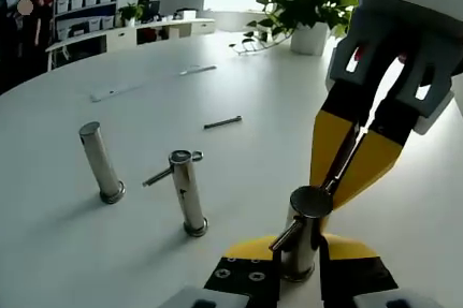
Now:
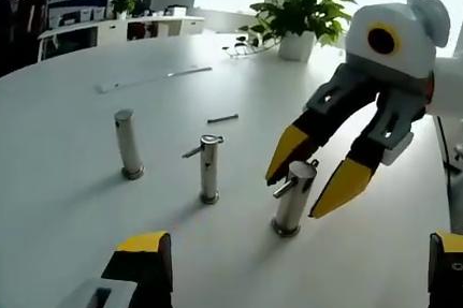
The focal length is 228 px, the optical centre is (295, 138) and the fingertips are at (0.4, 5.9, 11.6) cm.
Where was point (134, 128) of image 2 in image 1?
[102, 142]
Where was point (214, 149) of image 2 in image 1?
[188, 170]
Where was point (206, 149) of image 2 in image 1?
[177, 171]
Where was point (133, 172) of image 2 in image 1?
[111, 194]
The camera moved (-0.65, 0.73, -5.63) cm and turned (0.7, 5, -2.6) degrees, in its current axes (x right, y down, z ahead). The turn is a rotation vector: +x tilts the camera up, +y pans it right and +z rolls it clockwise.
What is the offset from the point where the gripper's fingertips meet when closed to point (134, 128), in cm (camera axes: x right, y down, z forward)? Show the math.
Match in image 1: (102, 142)
Lens distortion: too large to triangulate
Depth ~ 16.8 cm
Right of the camera ~ -14.5 cm
Down from the camera ~ -0.9 cm
From the fingertips = (right, down, depth) - fingertips = (-14.5, -0.9, 16.8) - (0.4, 5.9, 11.6) = (-14.9, -6.8, 5.2) cm
Between the fingers? no
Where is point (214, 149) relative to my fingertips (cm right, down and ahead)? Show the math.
Match in image 1: (188, 170)
Lens distortion: noticeable, but triangulation still works here
Without the rotation = (188, 170) rotated by (-0.7, -5, 2.6) degrees = (161, 169)
Shift in x = 161 - 214 = -53 px
Pixels from centre = 161 - 295 = -134 px
Depth = (focal length * move right - pixels from centre * move ahead) / shift = (228 * (-0.65) - (-134) * (-5.63)) / (-53) = (-148.2 - 754.42) / (-53) = -902.62 / (-53) = 17.0 cm
Right of the camera ~ -6.4 cm
Down from the camera ~ 0.9 cm
From the fingertips = (right, down, depth) - fingertips = (-6.4, 0.9, 17.0) - (0.4, 5.9, 11.6) = (-6.8, -5.0, 5.4) cm
Between the fingers? no
